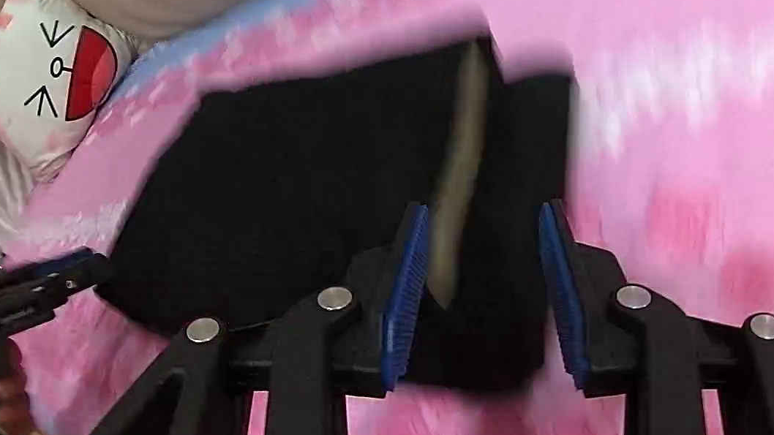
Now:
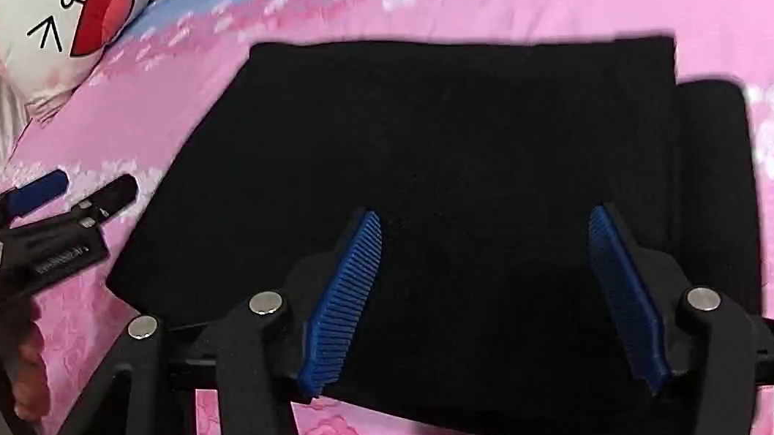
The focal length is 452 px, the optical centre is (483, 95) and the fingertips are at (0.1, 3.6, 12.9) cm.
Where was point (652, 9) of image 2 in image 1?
[542, 12]
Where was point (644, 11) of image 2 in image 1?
[534, 15]
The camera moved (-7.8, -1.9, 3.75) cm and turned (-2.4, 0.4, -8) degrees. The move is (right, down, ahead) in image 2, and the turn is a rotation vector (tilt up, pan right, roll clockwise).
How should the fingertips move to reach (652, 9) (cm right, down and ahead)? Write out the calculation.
In image 1: (542, 12)
Lens distortion: too large to triangulate
Estimated depth ≈ 30.3 cm
Right of the camera ≈ 12.0 cm
Down from the camera ≈ -6.2 cm
Offset = (right, down, depth) - fingertips = (12.0, -6.2, 30.3) - (0.1, 3.6, 12.9) = (11.9, -9.8, 17.4) cm
Would closing now pinch that exact spot? no
